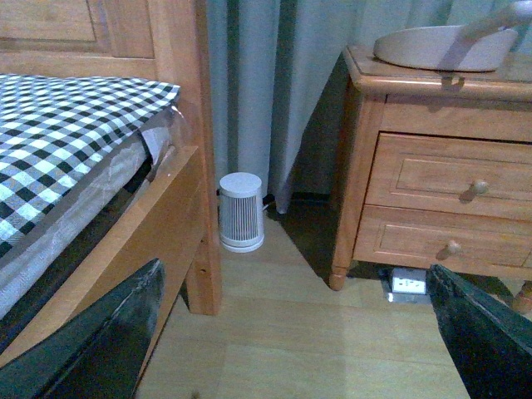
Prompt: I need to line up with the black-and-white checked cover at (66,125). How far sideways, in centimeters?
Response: left: 18.0 cm

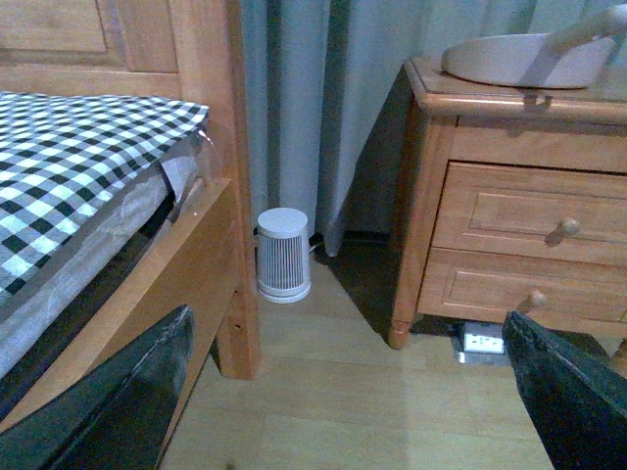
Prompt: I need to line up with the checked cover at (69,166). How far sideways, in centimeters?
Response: left: 17.5 cm

